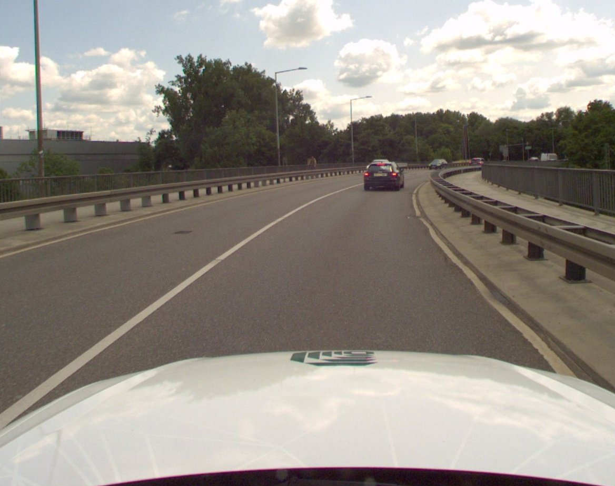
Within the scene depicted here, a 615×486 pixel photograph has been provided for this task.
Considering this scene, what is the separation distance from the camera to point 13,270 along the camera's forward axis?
761 cm

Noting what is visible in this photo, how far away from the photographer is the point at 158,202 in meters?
17.7

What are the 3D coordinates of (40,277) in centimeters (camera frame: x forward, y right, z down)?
(706, -352, 41)

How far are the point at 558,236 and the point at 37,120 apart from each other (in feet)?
49.6

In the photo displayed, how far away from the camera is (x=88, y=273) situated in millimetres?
7269

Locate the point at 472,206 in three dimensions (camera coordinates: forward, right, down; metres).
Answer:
(10.00, 3.28, -0.73)

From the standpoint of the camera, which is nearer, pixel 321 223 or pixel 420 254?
pixel 420 254

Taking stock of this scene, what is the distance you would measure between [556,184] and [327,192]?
37.7 ft

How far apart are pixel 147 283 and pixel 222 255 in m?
1.92

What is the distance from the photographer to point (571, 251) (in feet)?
16.9

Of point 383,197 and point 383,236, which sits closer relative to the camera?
point 383,236

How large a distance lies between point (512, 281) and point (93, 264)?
5862 millimetres

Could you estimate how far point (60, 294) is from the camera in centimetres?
613

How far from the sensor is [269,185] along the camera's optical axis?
28.9 meters

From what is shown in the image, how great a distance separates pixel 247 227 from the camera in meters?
11.9

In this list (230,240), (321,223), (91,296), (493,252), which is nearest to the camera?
(91,296)

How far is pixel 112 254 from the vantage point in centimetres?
867

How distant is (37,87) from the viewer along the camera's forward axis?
15.2 meters

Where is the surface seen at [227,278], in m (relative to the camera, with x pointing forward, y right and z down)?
(6.78, -1.01, 0.42)

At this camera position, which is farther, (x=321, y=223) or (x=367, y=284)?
(x=321, y=223)

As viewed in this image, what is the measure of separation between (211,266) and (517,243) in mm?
4869

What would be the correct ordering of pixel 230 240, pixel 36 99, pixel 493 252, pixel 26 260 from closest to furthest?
pixel 493 252
pixel 26 260
pixel 230 240
pixel 36 99

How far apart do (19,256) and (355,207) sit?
10.1 meters
